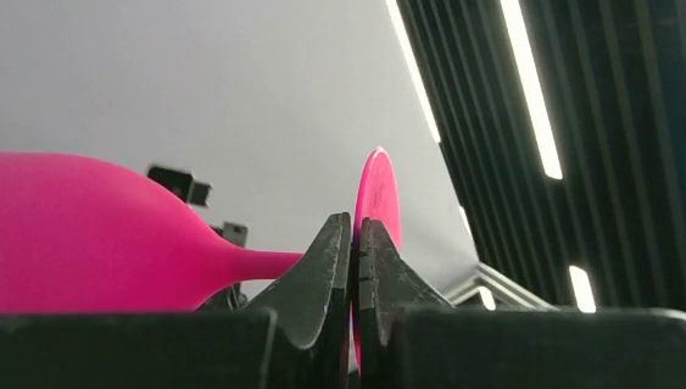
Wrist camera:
Question: I want to know how far point <17, 204> is from the camera.
Answer: It's roughly 16.7 centimetres from the lens.

Question: Estimate the camera's range to point <89, 10>.
Answer: Around 70.3 centimetres.

Question: Report the depth value at point <467, 101>.
Answer: That's 277.7 centimetres.

Question: I'd like the distance from the camera to point <581, 342>.
Answer: 3.3 centimetres from the camera.

Question: From where the camera stands, is point <111, 279> or point <480, 111> closer?
Answer: Point <111, 279> is nearer the lens.

